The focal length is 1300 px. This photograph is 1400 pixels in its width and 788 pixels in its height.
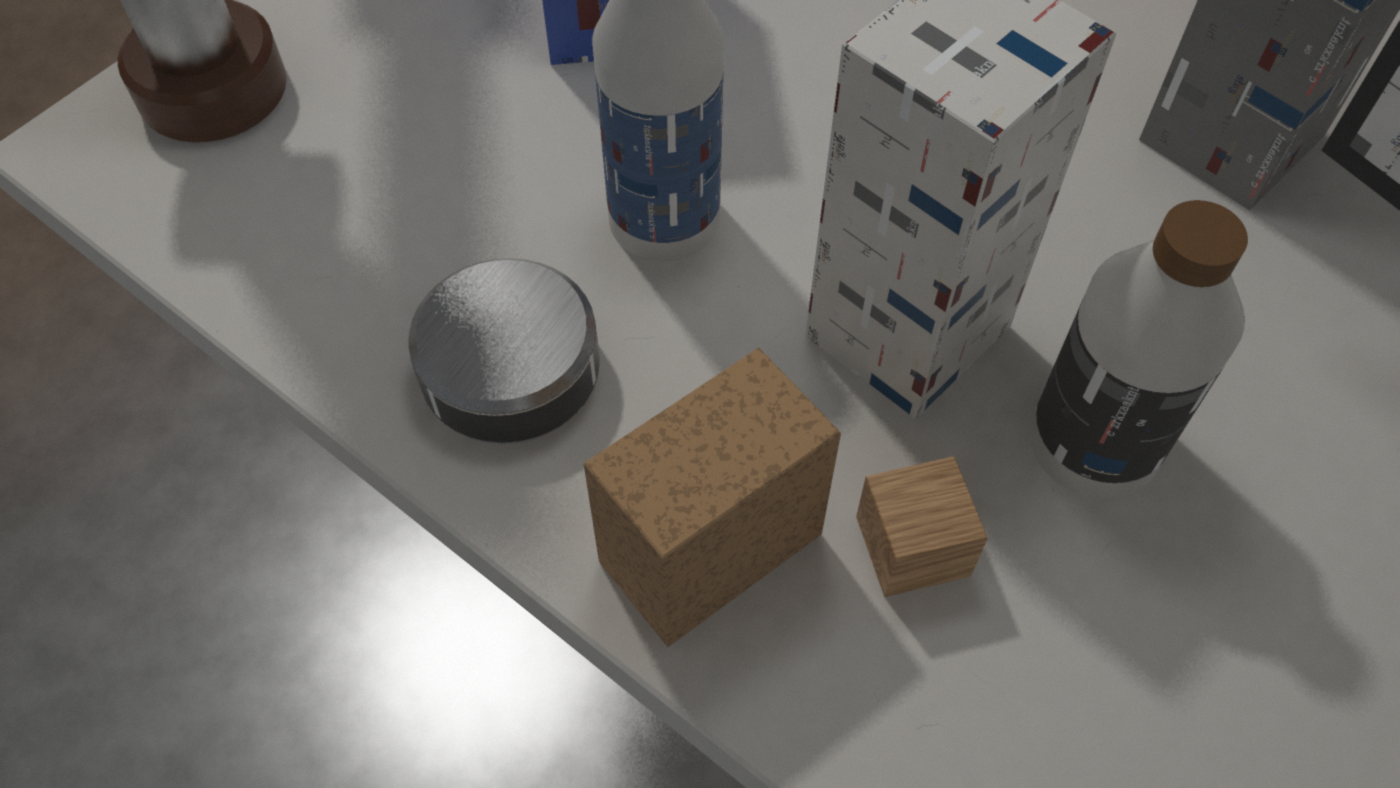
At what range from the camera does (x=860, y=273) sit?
1.818 ft

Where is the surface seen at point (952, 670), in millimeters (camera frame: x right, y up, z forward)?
(105, -115, 538)

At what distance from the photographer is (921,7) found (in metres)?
0.47

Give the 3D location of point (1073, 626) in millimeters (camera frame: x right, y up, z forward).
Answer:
(158, -98, 549)

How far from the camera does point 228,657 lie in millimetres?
1427

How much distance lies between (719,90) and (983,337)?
166 mm

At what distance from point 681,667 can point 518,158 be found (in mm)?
293

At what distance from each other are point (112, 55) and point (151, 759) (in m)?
1.08

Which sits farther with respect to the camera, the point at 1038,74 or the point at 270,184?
the point at 270,184

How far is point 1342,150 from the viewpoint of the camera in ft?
1.72

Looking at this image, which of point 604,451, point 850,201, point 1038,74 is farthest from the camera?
point 850,201

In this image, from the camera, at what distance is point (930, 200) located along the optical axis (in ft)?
1.60

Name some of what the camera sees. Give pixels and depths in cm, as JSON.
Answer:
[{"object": "cube", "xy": [920, 526], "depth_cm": 52.9}, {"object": "bottle", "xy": [1142, 354], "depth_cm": 49.0}]

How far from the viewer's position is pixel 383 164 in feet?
2.24

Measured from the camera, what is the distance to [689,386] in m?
0.61

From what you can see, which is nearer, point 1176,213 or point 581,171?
point 1176,213

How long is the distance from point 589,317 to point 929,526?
0.591ft

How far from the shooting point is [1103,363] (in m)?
0.51
